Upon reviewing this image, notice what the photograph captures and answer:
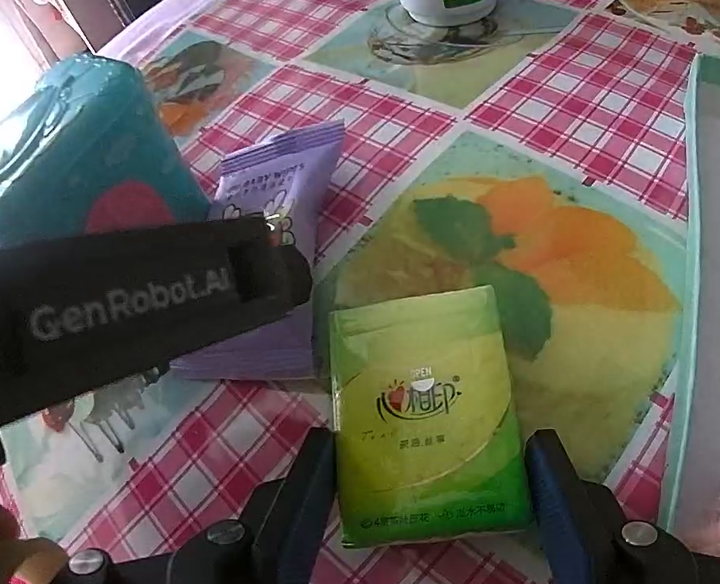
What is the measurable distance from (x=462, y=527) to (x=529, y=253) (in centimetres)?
9.2

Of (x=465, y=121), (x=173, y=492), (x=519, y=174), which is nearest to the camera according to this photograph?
(x=173, y=492)

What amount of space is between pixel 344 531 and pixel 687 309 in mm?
103

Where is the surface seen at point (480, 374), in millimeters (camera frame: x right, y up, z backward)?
(29, -20, -117)

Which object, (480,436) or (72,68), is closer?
(480,436)

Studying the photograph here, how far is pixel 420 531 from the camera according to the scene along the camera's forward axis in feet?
0.343

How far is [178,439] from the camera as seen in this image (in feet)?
0.523

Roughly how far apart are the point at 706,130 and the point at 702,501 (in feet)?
0.481

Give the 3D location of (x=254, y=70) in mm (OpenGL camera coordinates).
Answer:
(-66, 132, -267)

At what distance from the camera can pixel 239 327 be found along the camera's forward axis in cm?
7.7

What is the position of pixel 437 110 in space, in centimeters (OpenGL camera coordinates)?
(3.3, 8.1, -20.4)

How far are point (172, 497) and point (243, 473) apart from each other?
0.029 metres

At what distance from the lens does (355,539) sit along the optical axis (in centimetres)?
10.8

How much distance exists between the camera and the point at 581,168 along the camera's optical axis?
0.167m

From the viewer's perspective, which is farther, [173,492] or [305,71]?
[305,71]

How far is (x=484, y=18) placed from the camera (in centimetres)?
24.4

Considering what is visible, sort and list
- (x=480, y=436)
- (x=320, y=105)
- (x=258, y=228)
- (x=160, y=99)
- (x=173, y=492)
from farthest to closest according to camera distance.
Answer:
1. (x=160, y=99)
2. (x=320, y=105)
3. (x=173, y=492)
4. (x=480, y=436)
5. (x=258, y=228)

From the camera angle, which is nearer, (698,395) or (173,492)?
(698,395)

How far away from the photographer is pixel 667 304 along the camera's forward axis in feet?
0.430

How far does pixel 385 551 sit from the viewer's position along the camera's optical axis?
0.402ft

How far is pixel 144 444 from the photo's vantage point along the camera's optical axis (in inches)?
6.37

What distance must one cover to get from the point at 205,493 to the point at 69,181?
4.35 inches

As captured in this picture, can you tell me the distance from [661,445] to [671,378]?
21 millimetres
